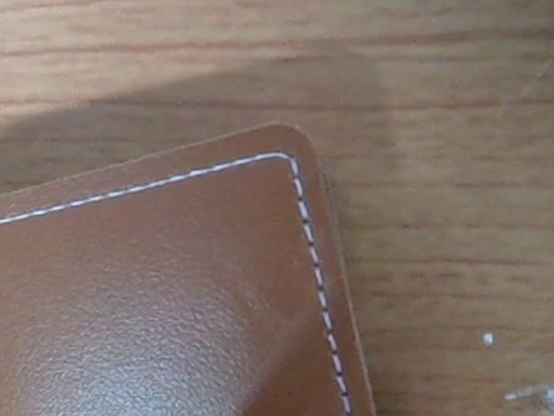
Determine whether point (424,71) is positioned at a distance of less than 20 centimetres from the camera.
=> Yes.
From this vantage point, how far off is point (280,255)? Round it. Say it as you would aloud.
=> Ten centimetres.
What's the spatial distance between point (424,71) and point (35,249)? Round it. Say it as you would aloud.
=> Six centimetres.
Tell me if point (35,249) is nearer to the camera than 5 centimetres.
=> No.
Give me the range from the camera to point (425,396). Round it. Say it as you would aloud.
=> Eleven centimetres.
